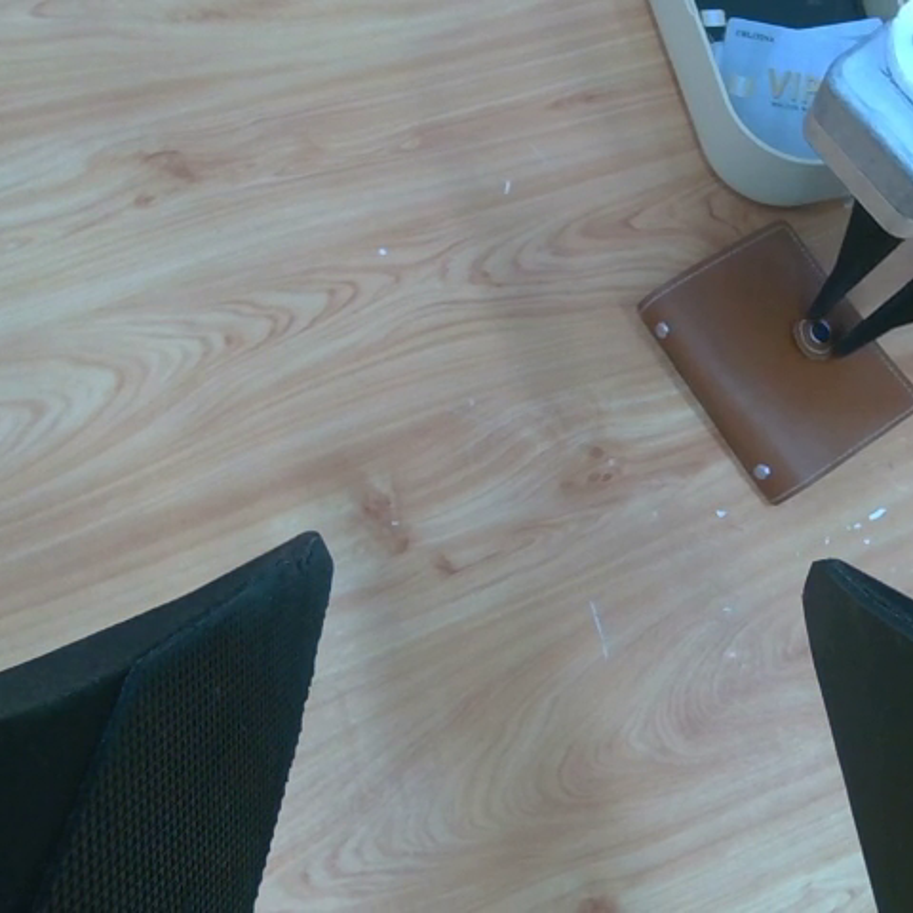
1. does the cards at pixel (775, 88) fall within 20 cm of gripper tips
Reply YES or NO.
NO
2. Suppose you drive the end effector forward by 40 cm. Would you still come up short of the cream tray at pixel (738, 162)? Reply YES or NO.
NO
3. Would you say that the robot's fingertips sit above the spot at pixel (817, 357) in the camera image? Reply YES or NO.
NO
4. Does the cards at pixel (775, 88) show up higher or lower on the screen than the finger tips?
higher
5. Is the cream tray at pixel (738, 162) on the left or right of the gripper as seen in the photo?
right
